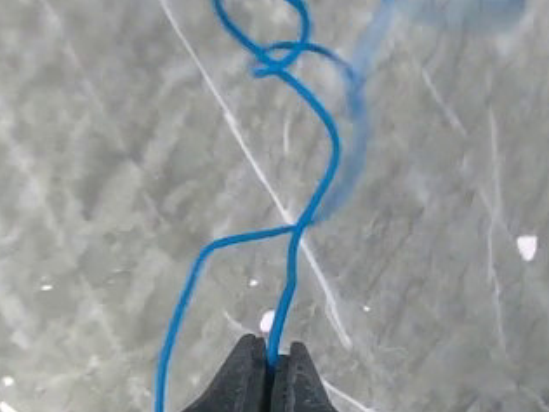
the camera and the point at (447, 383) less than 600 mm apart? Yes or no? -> Yes.
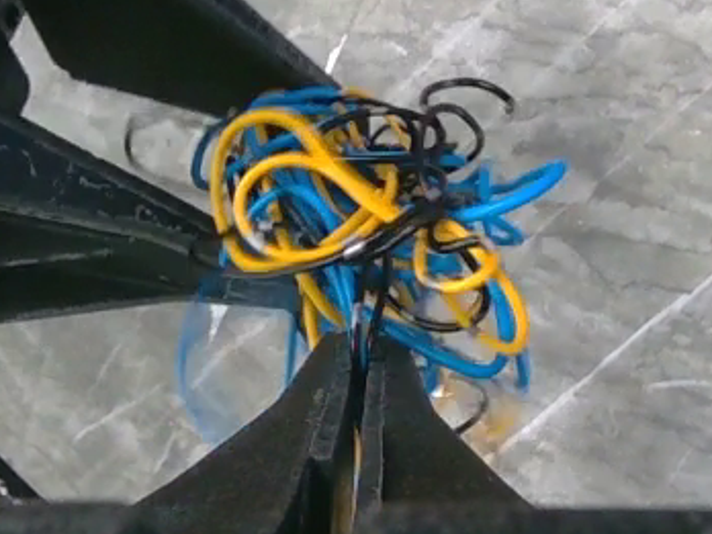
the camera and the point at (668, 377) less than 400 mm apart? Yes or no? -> Yes.
